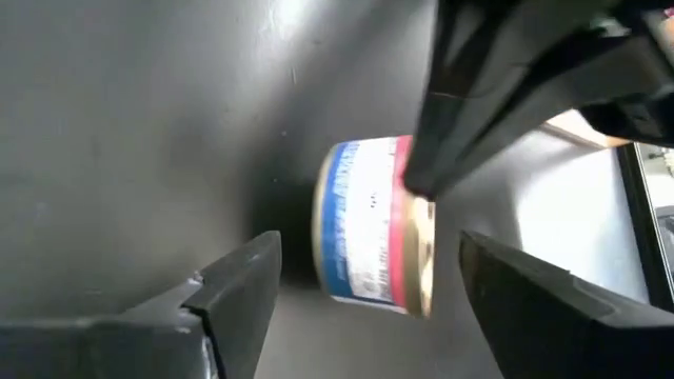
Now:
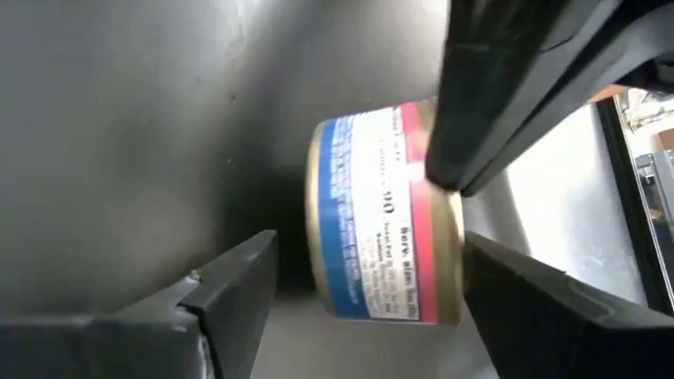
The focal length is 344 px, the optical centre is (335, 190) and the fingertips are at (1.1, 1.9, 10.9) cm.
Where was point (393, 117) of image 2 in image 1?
[390, 145]
